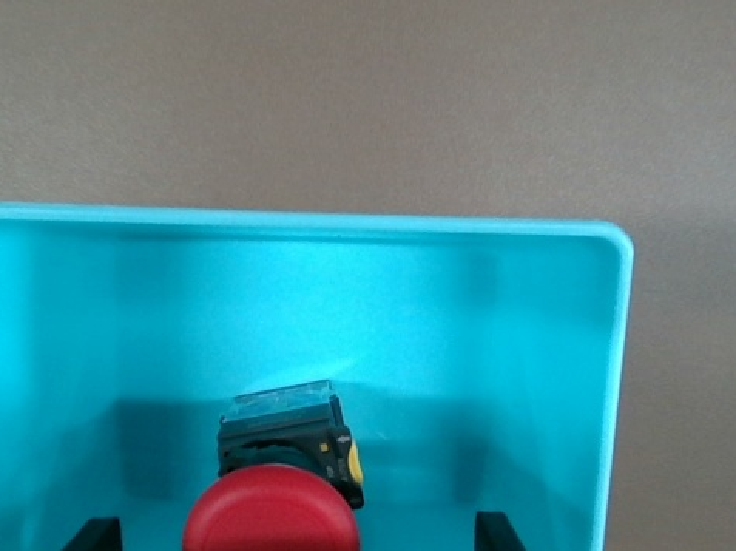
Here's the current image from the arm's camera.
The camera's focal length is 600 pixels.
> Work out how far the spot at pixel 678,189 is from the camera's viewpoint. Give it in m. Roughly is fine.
Maybe 0.20 m.
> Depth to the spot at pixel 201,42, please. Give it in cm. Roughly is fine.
Maybe 19 cm.
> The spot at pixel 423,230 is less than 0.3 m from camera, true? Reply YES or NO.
YES
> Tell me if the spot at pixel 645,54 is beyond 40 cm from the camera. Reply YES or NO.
NO
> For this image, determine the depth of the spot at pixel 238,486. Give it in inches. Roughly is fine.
Approximately 5 in.
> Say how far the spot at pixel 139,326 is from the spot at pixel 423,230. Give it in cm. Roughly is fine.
roughly 11 cm
